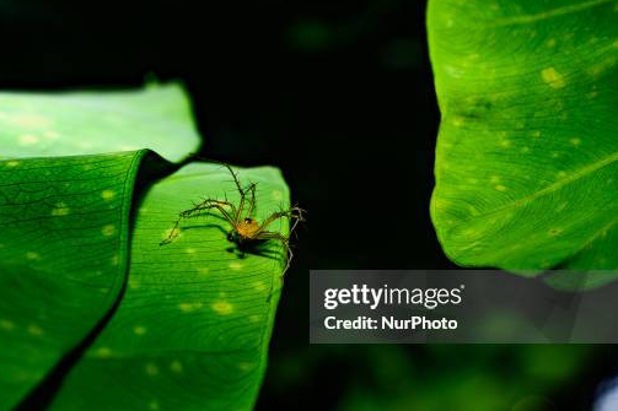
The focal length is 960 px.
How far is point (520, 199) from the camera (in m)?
0.154
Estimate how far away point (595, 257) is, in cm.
15.2
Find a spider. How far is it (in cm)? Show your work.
Location: (245, 220)
Endpoints: (179, 212), (294, 228)
Size in the image = √((294 - 179)² + (228 - 212)²) = 116 px
Actual size ≈ 1.8 cm
Depth = focal length · actual size / size in the image = 960 · 1.8 / 116 = 14.9 cm
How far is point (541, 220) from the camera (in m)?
0.153
